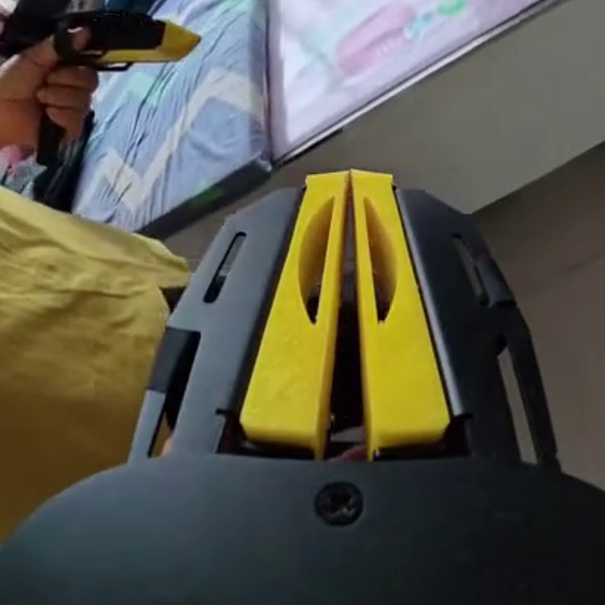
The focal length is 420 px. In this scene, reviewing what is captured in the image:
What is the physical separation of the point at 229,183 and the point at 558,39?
40.5 centimetres

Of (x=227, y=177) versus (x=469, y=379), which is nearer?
(x=469, y=379)

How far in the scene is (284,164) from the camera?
0.465 metres

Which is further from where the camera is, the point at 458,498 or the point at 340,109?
the point at 340,109

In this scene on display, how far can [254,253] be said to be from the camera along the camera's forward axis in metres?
0.091

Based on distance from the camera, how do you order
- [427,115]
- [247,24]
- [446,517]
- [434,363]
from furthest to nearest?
[247,24], [427,115], [434,363], [446,517]

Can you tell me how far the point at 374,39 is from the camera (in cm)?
42.6

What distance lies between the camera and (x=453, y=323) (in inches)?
3.01

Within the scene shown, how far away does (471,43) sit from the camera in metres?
0.340

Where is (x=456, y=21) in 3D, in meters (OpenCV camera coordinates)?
(0.167, -0.295, 0.358)

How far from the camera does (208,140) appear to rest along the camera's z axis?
502 mm

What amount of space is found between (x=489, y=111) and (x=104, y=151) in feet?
2.186

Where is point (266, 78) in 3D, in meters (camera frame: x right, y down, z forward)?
(-0.057, -0.312, 0.532)

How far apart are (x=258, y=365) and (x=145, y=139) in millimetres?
642

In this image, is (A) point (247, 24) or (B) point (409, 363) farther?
(A) point (247, 24)

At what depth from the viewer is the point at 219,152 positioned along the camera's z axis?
0.484 meters

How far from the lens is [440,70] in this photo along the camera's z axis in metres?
0.360

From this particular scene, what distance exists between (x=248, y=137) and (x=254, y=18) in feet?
0.916

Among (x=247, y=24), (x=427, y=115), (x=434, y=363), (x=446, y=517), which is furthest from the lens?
(x=247, y=24)

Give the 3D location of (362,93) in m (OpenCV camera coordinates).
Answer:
(0.065, -0.227, 0.415)

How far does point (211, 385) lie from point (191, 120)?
1.819ft

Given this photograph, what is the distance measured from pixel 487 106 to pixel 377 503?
0.455 m

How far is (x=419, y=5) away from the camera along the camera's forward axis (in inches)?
15.53
